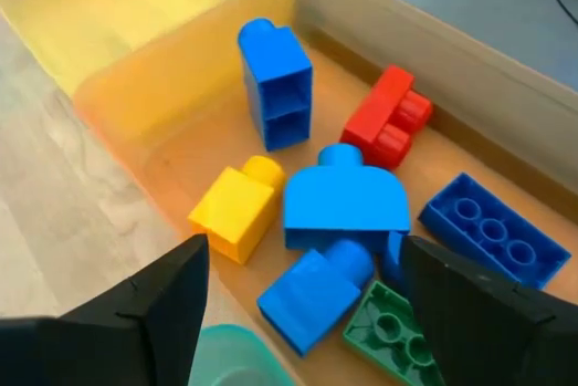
Operator: Which way, right or left, is the correct direction to pan the camera to centre the blue brick located at (x=472, y=221)?
Robot: right
Operator: If a robot used the blue brick located at (x=472, y=221)'s position as its estimate of where the yellow brick located at (x=235, y=210) is, which way would that estimate be off in the image, right or left?
Robot: right
Operator: Nudging the green brick located at (x=384, y=334) sideways with fingers on its left side in the camera's view: toward the gripper or away from the gripper?
Robot: away from the gripper
Operator: When a scanner sweeps this picture from top to bottom, does it reach the yellow brick located at (x=235, y=210) later than the green brick located at (x=384, y=334)?
Robot: no
Operator: Sweeping across the image from its left edge, which of the yellow brick located at (x=235, y=210) or the green brick located at (x=384, y=334) would the gripper draw level with first?
Robot: the yellow brick
